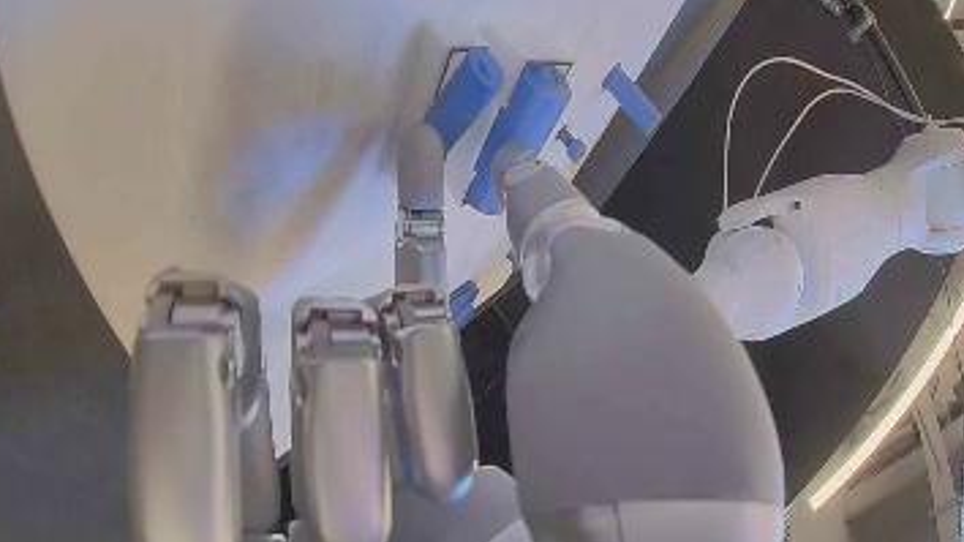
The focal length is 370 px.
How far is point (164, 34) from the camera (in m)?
0.055
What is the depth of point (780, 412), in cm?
78.8
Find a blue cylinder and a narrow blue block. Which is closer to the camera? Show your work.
Blue cylinder: pixel (543, 93), depth ~ 13.8 cm
Narrow blue block: pixel (477, 80), depth ~ 11.7 cm
Compare the depths: 11.7 < 13.8
Answer: narrow blue block
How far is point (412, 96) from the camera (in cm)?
12.6
